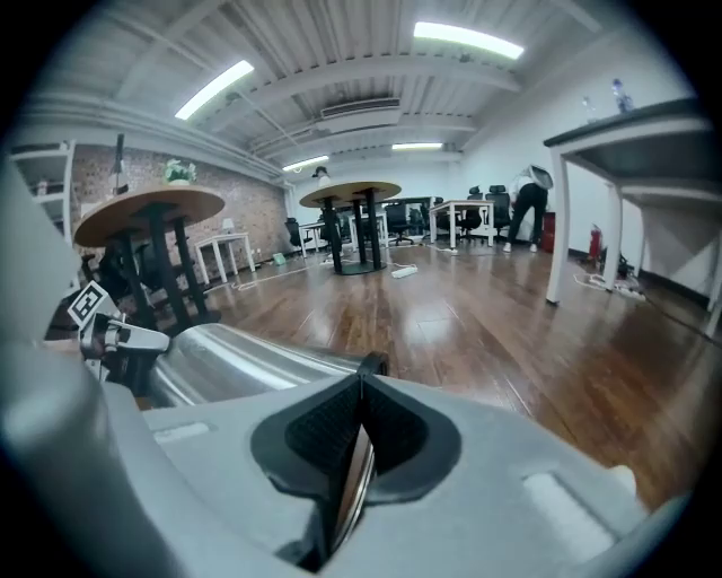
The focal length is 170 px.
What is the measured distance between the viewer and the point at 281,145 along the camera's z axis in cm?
301.0

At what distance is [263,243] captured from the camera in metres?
4.097

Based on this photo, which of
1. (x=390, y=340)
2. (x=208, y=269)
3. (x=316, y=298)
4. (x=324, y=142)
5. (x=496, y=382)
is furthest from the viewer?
(x=324, y=142)

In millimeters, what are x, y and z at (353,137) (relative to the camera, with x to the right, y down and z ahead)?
(-255, -3969, 3498)

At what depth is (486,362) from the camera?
38.3 centimetres

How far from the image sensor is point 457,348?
46.5 cm

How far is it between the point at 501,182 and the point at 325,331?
4338mm

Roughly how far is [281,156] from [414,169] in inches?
154.65

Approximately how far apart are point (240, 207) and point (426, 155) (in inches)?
202.96

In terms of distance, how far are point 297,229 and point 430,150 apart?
4570 mm

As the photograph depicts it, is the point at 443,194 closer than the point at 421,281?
No

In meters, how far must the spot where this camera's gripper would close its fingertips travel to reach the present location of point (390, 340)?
0.475

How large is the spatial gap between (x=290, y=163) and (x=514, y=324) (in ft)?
20.216

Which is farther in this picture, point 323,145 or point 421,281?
point 323,145

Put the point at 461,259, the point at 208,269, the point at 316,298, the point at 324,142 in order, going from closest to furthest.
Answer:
the point at 316,298, the point at 461,259, the point at 208,269, the point at 324,142

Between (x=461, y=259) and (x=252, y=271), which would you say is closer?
(x=461, y=259)

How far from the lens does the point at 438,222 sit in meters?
4.209

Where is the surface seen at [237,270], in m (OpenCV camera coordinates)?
(-2.709, -0.446, 3.156)

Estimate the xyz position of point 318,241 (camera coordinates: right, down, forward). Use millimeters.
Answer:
(-1524, -1702, 5545)

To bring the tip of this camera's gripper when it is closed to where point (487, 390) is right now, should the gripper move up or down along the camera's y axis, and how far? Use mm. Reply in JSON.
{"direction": "down", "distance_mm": 174}

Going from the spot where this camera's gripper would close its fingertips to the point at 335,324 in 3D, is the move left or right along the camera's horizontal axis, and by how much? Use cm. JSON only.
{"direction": "left", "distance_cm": 11.2}

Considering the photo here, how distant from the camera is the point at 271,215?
4.440m

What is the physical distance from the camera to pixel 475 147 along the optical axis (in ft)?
9.891

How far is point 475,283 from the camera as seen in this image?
94.6cm

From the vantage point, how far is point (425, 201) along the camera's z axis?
491.5 centimetres

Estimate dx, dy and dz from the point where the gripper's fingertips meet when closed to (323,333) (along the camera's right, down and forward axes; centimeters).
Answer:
(-15.3, 11.5, 54.5)

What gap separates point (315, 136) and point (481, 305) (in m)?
4.519
